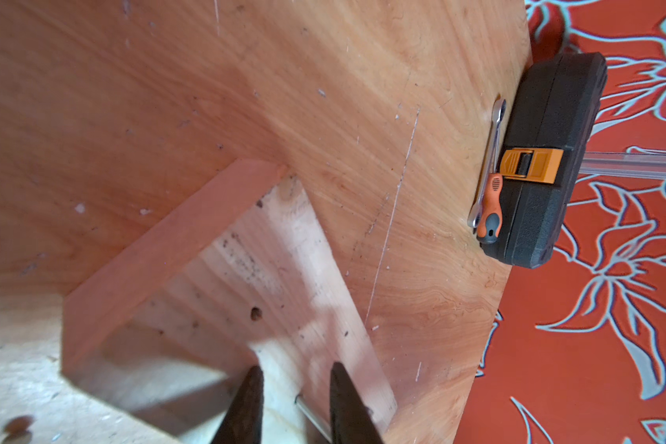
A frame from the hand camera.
Find the gripper-frame vertical offset from the pointing axis to the wood block at (x=280, y=264). Use centimeters. No need to be exact.
Answer: 4 up
pointing at the wrench at (x=493, y=155): required horizontal and vertical move
Use centimeters. No need to be exact.
Answer: 24 right, 2 up
Can you tell which is nearer the fingertips, the nail at (x=310, y=416) or the black case at (x=553, y=123)?
Answer: nail
What's the camera depth reading for the wood block at (x=280, y=264) in centimeters? No need to be exact. Number only.
Answer: 9
Still short of the wrench at (x=493, y=155) after the jaws advance 60 centimeters straight ahead?
Answer: no
